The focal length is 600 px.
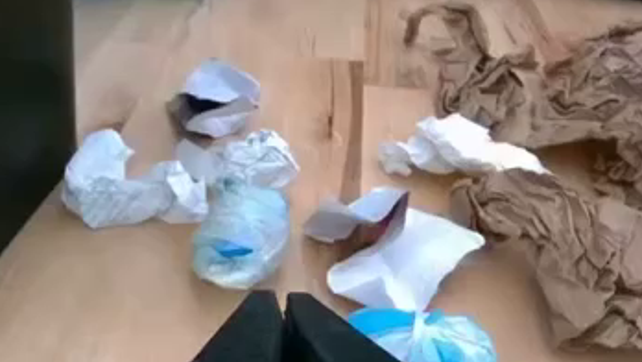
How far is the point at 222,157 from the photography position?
28.6cm

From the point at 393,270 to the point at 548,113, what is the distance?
0.17m

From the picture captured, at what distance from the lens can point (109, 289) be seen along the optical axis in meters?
0.23

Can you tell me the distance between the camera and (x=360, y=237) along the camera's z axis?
0.26m

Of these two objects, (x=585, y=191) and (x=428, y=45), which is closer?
(x=585, y=191)

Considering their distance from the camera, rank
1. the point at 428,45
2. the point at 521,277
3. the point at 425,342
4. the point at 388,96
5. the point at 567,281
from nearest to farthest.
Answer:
1. the point at 425,342
2. the point at 567,281
3. the point at 521,277
4. the point at 388,96
5. the point at 428,45

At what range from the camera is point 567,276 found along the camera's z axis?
242 mm

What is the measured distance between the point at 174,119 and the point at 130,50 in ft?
0.31

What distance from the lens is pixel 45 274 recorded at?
237 millimetres

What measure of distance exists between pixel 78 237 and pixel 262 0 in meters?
0.28

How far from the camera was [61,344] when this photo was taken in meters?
0.21

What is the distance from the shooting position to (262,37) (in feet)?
1.41

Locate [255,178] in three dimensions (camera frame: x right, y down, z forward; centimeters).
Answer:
(-3.1, -0.1, 27.7)

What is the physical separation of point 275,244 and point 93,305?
0.08 metres

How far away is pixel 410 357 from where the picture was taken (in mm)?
186

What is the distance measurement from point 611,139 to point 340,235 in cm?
15.0

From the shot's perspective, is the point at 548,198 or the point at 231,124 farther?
the point at 231,124

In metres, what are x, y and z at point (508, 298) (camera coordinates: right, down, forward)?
(0.076, 0.049, 0.256)

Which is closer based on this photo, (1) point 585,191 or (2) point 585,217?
(2) point 585,217

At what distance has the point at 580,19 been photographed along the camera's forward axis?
49.5cm

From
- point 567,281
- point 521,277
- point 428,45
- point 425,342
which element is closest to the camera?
point 425,342

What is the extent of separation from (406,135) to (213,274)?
0.536 feet

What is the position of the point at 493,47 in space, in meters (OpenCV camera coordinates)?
(0.118, -0.092, 0.445)
